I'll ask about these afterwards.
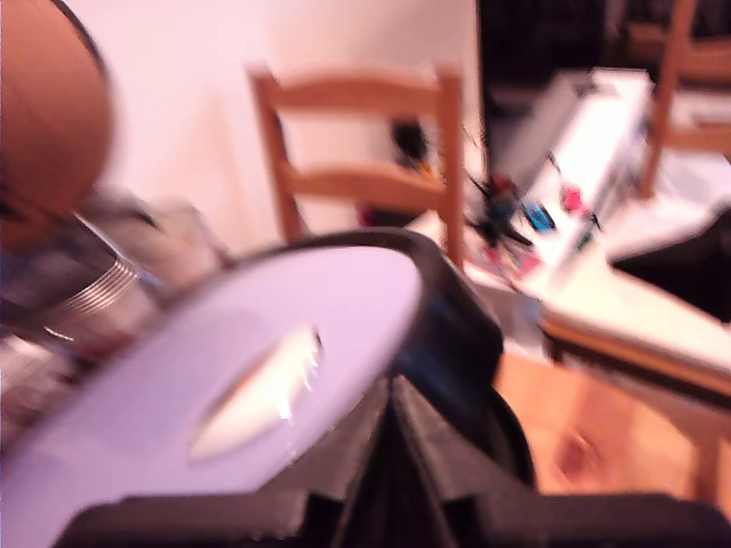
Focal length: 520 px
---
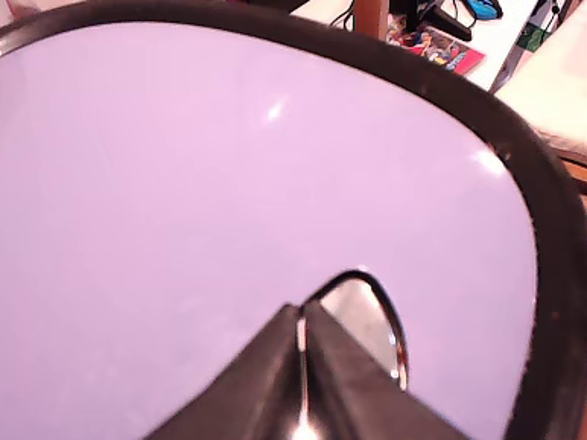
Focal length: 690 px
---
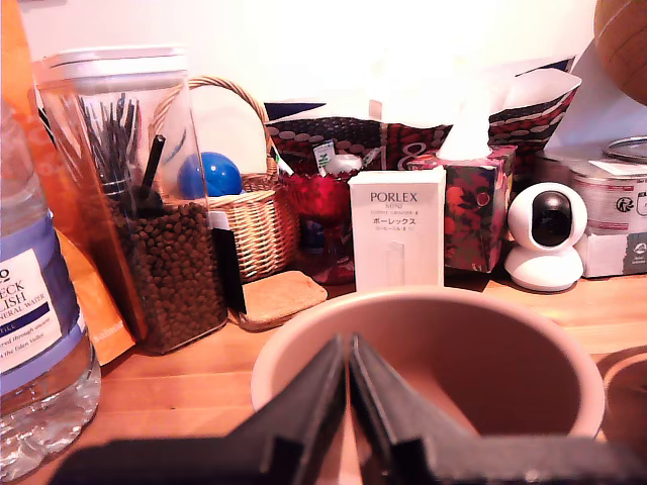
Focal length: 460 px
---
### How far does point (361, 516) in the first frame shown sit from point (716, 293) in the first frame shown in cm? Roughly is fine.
34 cm.

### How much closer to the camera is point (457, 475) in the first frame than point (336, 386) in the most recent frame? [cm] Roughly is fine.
2 cm.

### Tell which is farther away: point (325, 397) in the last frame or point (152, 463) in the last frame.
Point (325, 397) in the last frame.

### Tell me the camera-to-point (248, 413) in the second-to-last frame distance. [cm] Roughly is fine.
9 cm.

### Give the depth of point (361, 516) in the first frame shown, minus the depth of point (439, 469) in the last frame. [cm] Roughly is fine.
3 cm.

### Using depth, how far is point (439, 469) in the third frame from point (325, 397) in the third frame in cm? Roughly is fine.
4 cm.

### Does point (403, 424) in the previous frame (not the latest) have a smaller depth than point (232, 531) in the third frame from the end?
No.

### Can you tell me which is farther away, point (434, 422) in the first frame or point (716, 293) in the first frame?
Point (716, 293) in the first frame.

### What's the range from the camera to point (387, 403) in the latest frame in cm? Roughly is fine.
9 cm.

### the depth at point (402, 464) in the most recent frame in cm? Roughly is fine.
7 cm.

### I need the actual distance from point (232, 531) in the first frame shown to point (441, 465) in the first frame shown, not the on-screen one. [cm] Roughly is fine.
4 cm.

